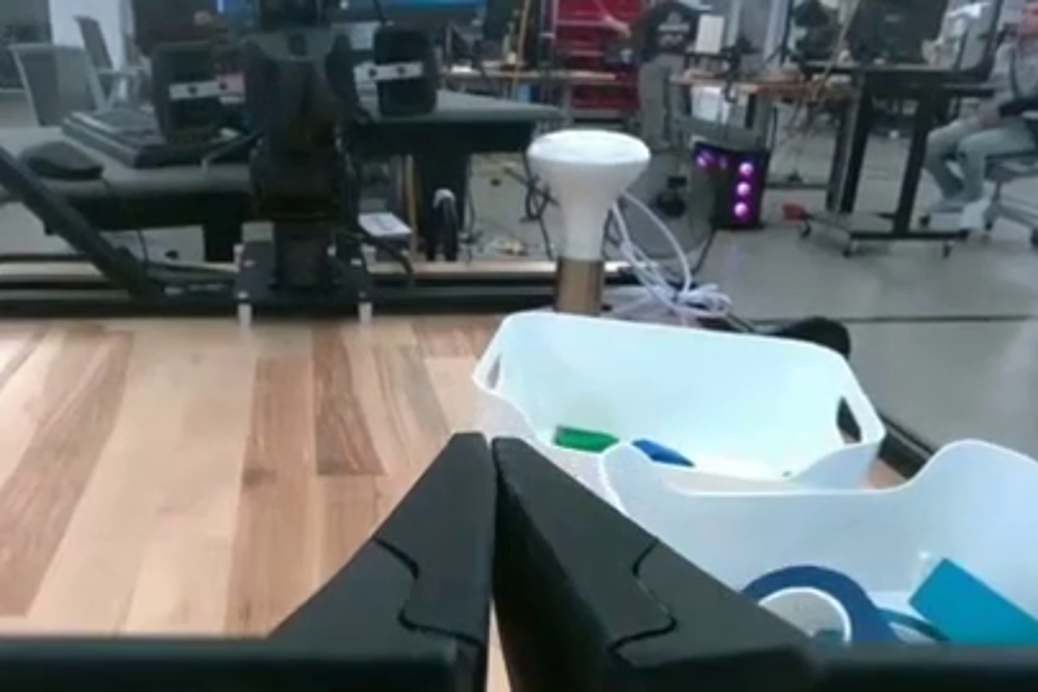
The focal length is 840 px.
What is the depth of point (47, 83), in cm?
389.2
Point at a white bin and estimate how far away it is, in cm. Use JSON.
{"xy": [726, 395], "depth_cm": 51.5}
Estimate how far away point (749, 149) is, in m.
4.884
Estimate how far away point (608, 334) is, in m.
0.526
